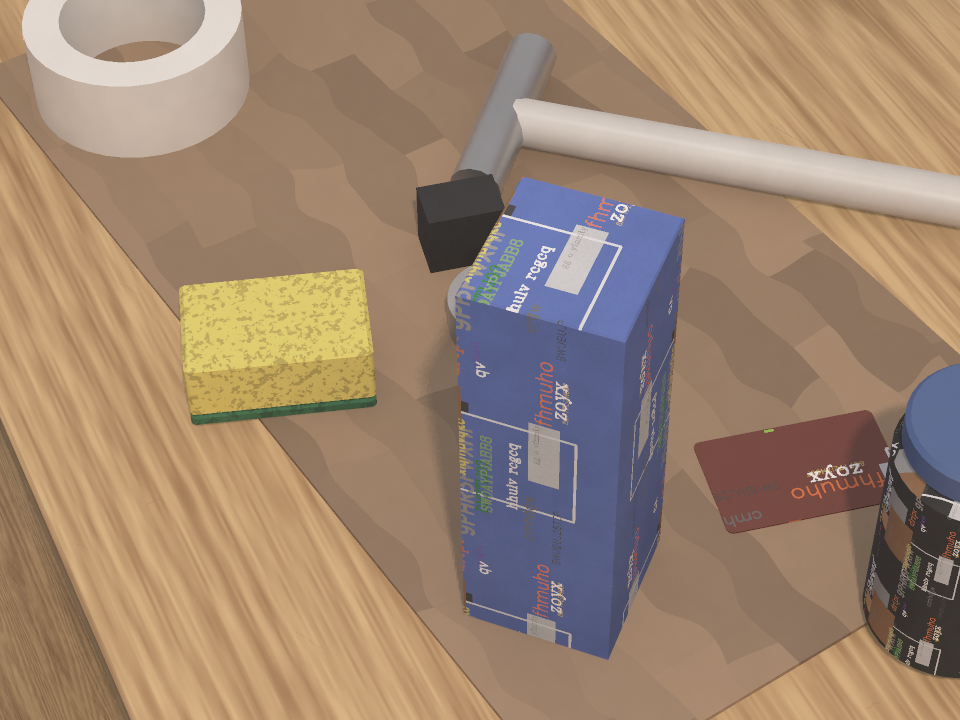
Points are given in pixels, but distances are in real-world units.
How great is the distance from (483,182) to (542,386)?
0.280 m

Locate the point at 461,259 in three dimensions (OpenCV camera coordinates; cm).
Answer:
(-0.9, -4.9, 109.5)

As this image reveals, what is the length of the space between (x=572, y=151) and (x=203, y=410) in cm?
24.7

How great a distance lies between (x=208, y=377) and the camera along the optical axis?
1008 mm

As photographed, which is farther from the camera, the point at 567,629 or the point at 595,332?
the point at 567,629

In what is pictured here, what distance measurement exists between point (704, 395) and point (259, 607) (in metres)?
0.232

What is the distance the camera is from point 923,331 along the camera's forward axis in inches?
42.00

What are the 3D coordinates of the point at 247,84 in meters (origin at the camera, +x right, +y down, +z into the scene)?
(-0.124, -0.147, 1.188)

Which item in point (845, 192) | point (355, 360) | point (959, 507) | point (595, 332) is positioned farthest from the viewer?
point (845, 192)

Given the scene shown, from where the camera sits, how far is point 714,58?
1209 millimetres

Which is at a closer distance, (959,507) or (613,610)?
(959,507)

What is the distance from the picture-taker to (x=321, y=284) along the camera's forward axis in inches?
40.89

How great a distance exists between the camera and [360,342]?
1013 millimetres

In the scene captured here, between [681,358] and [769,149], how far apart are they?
131 millimetres

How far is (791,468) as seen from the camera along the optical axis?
1009 millimetres

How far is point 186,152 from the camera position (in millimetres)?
1159

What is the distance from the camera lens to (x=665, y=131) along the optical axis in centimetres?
112.8

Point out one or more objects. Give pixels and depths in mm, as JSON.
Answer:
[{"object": "block", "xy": [456, 220], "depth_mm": 1075}, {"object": "box", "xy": [565, 411], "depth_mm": 835}]
